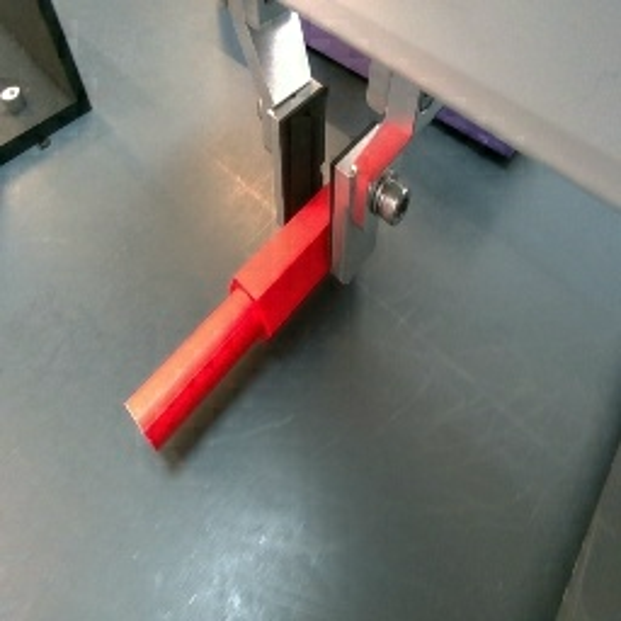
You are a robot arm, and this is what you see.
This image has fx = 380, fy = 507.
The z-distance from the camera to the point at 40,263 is 17 centimeters.
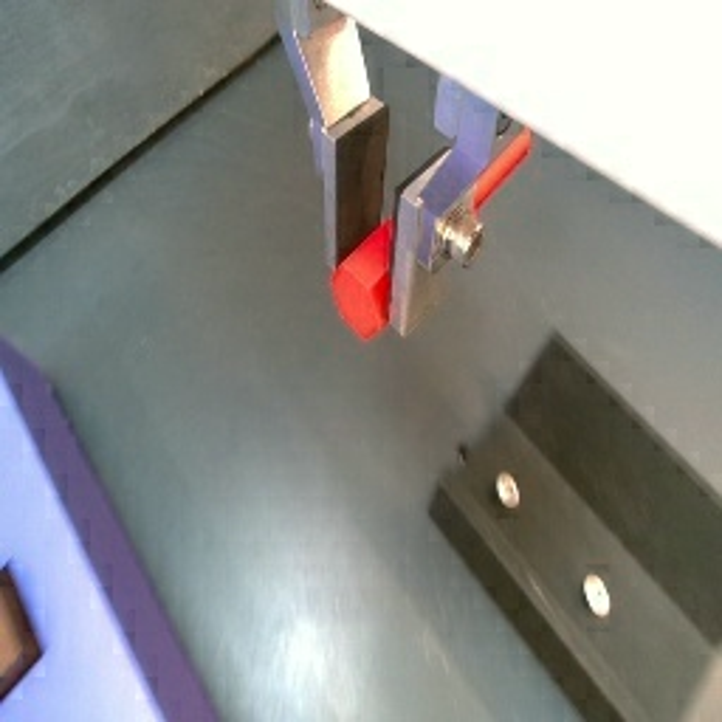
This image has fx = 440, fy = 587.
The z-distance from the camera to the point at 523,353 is 25 centimeters.
